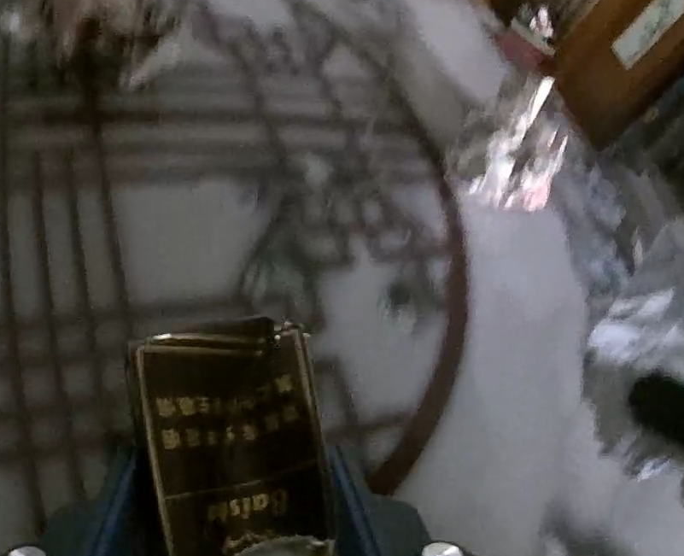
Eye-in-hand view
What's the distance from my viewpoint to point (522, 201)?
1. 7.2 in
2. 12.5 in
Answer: 2
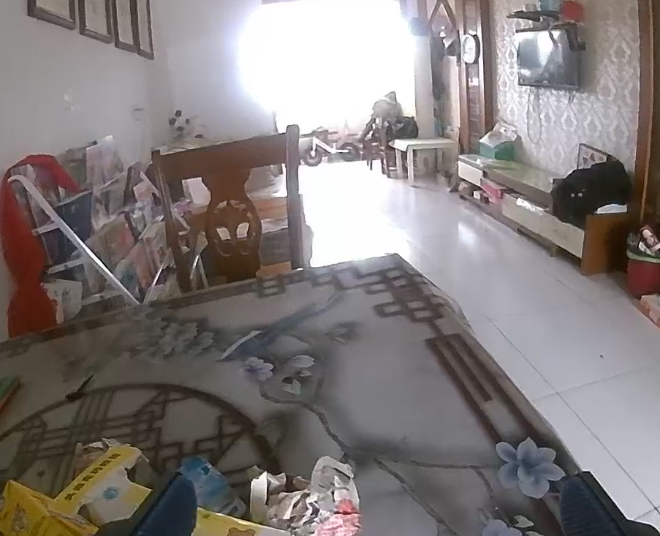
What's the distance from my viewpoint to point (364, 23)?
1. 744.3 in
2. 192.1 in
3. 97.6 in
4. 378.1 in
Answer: 2
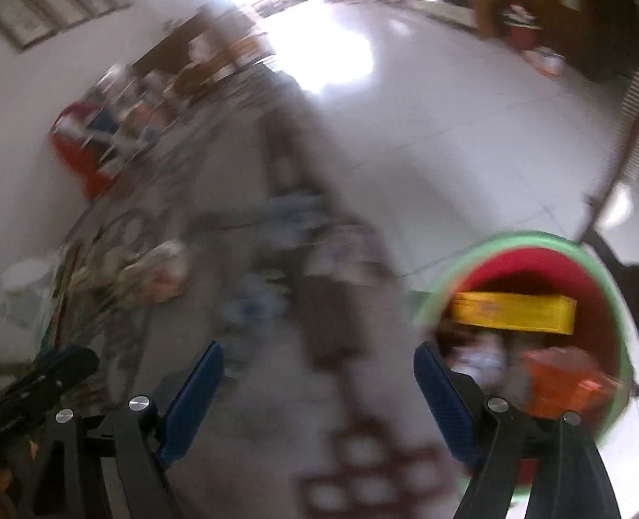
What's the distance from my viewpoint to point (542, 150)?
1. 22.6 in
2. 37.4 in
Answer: 2
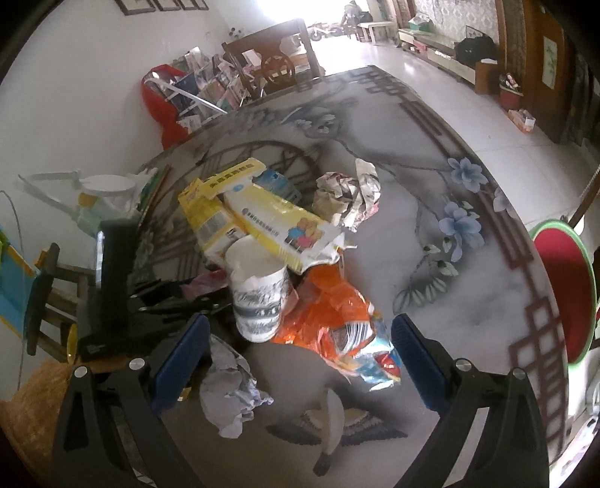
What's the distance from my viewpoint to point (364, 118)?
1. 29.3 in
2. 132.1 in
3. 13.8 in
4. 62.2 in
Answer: 3
